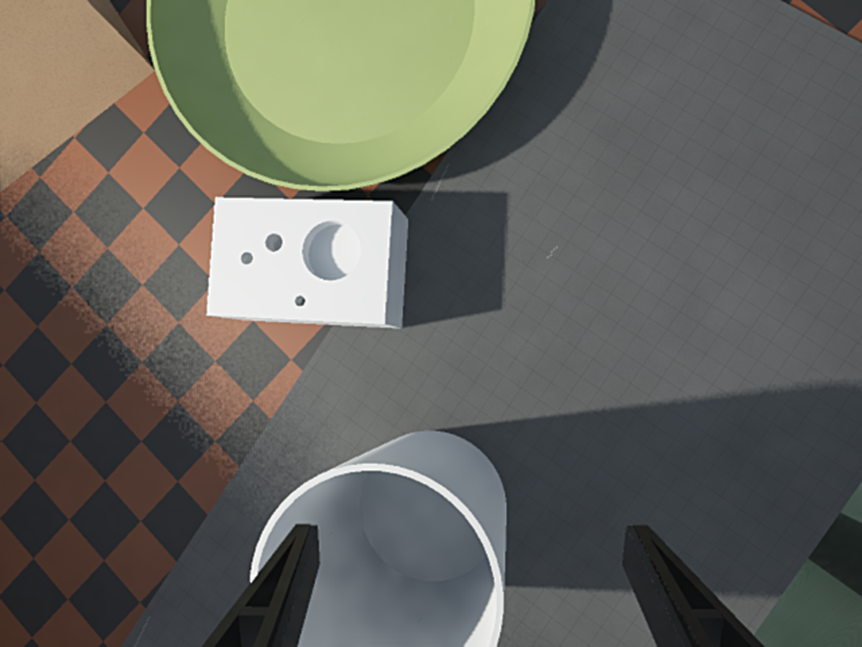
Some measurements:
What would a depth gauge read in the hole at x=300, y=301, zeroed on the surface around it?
approx. 1.0 cm
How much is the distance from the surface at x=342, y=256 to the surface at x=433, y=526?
approx. 16.1 cm
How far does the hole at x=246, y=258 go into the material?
approx. 0.8 cm
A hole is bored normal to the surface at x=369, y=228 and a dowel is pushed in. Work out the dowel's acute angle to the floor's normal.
approx. 0°
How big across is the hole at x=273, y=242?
approx. 1.0 cm
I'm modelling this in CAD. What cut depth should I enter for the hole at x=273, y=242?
approx. 1.3 cm
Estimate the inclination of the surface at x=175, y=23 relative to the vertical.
approx. 50°
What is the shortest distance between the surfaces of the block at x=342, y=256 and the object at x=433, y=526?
approx. 6.0 cm
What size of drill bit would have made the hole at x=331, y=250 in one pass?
approx. 3.2 cm
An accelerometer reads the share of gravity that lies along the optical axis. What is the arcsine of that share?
approx. 81°
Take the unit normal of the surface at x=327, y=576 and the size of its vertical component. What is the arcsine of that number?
approx. 1°
